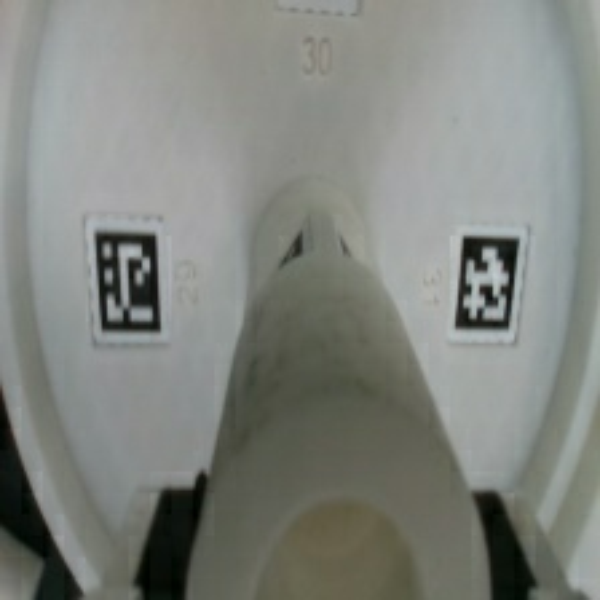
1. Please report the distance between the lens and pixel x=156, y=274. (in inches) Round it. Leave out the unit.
6
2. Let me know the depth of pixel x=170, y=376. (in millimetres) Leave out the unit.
153
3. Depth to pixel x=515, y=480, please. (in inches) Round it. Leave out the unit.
7
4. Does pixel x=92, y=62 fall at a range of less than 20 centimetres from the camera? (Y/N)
Y
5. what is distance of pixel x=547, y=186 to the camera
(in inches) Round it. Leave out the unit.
6
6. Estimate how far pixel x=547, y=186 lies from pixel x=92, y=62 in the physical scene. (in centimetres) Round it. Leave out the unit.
15
